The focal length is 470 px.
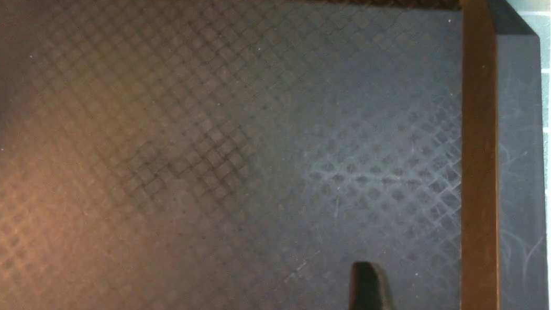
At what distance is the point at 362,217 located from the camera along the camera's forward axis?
0.931 ft

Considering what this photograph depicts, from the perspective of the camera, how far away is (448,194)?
0.923 feet

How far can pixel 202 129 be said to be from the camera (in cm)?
31.3

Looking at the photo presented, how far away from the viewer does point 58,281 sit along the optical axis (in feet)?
0.97

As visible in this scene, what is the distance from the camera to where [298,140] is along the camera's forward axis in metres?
0.30

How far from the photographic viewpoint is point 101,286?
0.29 meters

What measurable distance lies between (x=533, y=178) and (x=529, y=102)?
44 mm

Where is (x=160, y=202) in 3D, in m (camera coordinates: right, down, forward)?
(-0.072, 0.030, 0.302)

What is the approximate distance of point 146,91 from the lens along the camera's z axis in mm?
325

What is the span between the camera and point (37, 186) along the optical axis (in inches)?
12.47

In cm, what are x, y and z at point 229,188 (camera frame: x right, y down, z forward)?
(-2.9, 2.1, 30.0)

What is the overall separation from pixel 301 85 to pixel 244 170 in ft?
0.22

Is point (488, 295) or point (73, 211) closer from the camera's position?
point (488, 295)

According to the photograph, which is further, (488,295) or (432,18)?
(432,18)

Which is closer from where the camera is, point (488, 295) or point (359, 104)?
point (488, 295)

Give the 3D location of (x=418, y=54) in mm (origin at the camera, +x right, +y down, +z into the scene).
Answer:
(93, -66, 309)

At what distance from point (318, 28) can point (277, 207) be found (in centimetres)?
12.4

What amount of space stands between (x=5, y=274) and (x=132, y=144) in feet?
0.36

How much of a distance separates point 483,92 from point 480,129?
0.02 meters

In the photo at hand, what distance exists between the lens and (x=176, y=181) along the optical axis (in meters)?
0.30

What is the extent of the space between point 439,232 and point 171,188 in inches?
6.57
